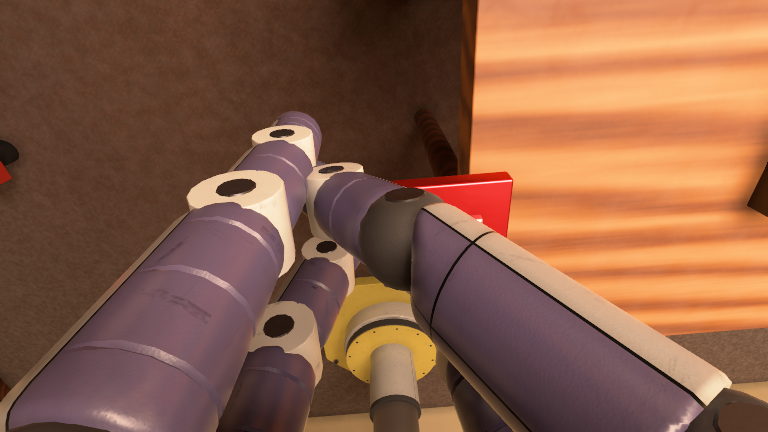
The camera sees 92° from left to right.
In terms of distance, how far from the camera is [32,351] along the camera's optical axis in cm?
157.2

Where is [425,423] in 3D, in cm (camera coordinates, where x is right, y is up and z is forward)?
(20.2, -101.0, 181.8)

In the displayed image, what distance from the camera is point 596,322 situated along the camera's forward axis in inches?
2.49

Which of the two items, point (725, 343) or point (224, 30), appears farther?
point (725, 343)

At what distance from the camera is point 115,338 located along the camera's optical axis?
0.204ft

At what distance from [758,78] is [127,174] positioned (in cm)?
142.5

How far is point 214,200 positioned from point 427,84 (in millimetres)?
1057

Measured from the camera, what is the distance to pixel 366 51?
1.028 m

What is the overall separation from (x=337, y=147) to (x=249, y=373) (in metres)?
1.079

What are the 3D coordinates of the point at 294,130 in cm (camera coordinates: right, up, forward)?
(-3.9, 3.8, 16.4)

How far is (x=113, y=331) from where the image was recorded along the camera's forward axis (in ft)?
0.209

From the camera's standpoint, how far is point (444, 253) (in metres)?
0.084

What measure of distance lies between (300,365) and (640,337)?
4.19 inches

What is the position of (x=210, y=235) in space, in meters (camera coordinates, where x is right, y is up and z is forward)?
(-0.042, -0.005, 0.089)

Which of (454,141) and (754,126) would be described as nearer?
(754,126)

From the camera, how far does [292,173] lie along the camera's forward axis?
0.135m

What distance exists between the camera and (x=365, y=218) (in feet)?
0.356

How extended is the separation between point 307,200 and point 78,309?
179.6cm

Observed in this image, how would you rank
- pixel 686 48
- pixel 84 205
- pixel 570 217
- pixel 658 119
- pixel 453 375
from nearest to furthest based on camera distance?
pixel 453 375 → pixel 686 48 → pixel 658 119 → pixel 570 217 → pixel 84 205

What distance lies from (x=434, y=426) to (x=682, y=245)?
1.719 meters

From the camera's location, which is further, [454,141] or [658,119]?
[454,141]

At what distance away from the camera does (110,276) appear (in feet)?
4.552

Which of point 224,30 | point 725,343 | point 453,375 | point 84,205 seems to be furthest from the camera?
point 725,343
